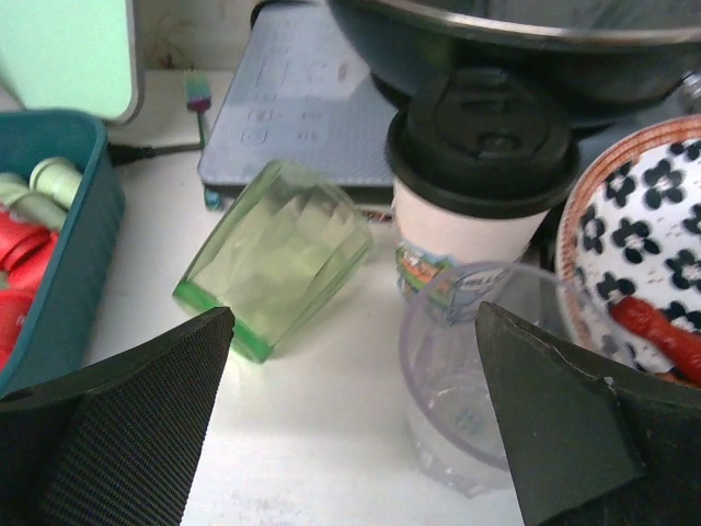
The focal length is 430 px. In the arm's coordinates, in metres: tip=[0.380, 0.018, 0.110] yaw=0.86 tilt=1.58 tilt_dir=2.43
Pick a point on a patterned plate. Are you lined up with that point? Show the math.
Patterned plate: at (629, 235)
Spot straight below the gripper: (348, 426)
Error right in the picture ≈ 0.162 m
Error up in the picture ≈ 0.089 m
Picture right, in the arm's axes = (cos(yaw), sin(yaw)) = (cos(0.86), sin(0.86)) = (0.652, 0.758)
Picture up, in the arm's axes = (-sin(yaw), cos(yaw)) = (-0.758, 0.652)
Move = error right × picture right + error up × picture up = 0.162 × (0.652, 0.758) + 0.089 × (-0.758, 0.652) = (0.038, 0.181) m
New position = tip + move = (0.380, 0.018) + (0.038, 0.181) = (0.418, 0.199) m
Distance to move = √(0.038² + 0.181²) = 0.185 m
Lined up (within 0.02 m)? 0.185 ≥ 0.02, so no
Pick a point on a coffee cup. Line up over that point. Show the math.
Coffee cup: at (483, 152)
Spot straight below the gripper: (348, 426)
Error right in the picture ≈ 0.058 m
Error up in the picture ≈ 0.062 m
Picture right, in the arm's axes = (cos(yaw), sin(yaw)) = (cos(0.86), sin(0.86)) = (0.652, 0.758)
Picture up, in the arm's axes = (-sin(yaw), cos(yaw)) = (-0.758, 0.652)
Move = error right × picture right + error up × picture up = 0.058 × (0.652, 0.758) + 0.062 × (-0.758, 0.652) = (-0.009, 0.084) m
New position = tip + move = (0.380, 0.018) + (-0.009, 0.084) = (0.371, 0.102) m
Distance to move = √((-0.009)² + 0.084²) = 0.084 m
Lined up to begin with (within 0.02 m)? 0.084 ≥ 0.02, so no
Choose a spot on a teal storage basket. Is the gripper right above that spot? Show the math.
Teal storage basket: at (55, 336)
Spot straight below the gripper: (348, 426)
Error right in the picture ≈ -0.145 m
Error up in the picture ≈ 0.028 m
Picture right, in the arm's axes = (cos(yaw), sin(yaw)) = (cos(0.86), sin(0.86)) = (0.652, 0.758)
Picture up, in the arm's axes = (-sin(yaw), cos(yaw)) = (-0.758, 0.652)
Move = error right × picture right + error up × picture up = -0.145 × (0.652, 0.758) + 0.028 × (-0.758, 0.652) = (-0.116, -0.092) m
New position = tip + move = (0.380, 0.018) + (-0.116, -0.092) = (0.264, -0.074) m
Distance to move = √((-0.116)² + (-0.092)²) = 0.148 m
Lined up (within 0.02 m)? 0.148 ≥ 0.02, so no
